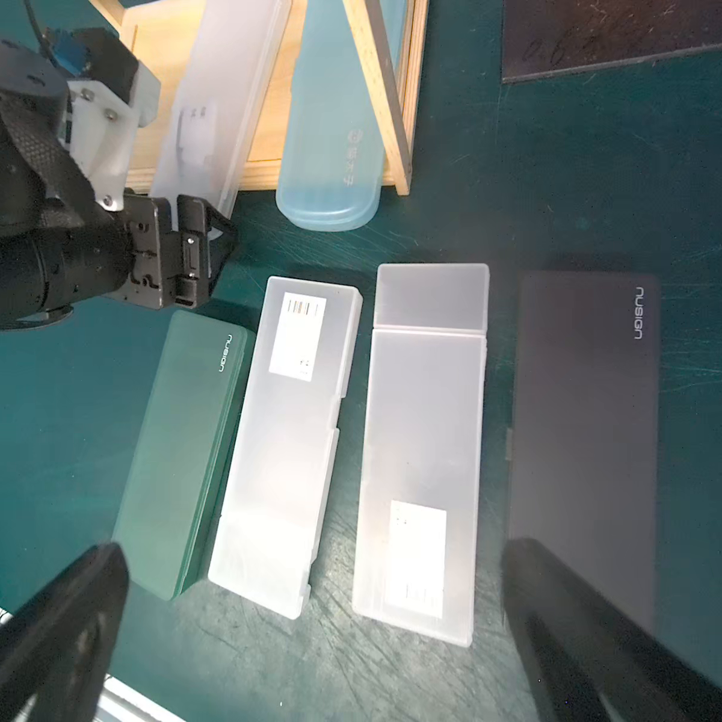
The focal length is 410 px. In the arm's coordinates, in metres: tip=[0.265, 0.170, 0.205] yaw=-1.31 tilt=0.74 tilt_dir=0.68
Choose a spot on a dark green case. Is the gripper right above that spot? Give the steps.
Dark green case: pixel (203, 369)
Spot straight below the gripper: (401, 488)
Offset right in the image ≈ -0.150 m
Offset up in the image ≈ 0.077 m
Image right, in the arm's axes = (cos(yaw), sin(yaw)) = (cos(-1.31), sin(-1.31)) = (0.258, -0.966)
Image up, in the arm's axes = (-sin(yaw), cos(yaw)) = (0.966, 0.258)
Move = offset right × image right + offset up × image up = -0.150 × (0.258, -0.966) + 0.077 × (0.966, 0.258) = (0.036, 0.165) m
Goal = tip + move = (0.265, 0.170) + (0.036, 0.165) = (0.301, 0.335) m
Distance to move = √(0.036² + 0.165²) = 0.169 m
Lined up (within 0.02 m)? 0.169 ≥ 0.02, so no
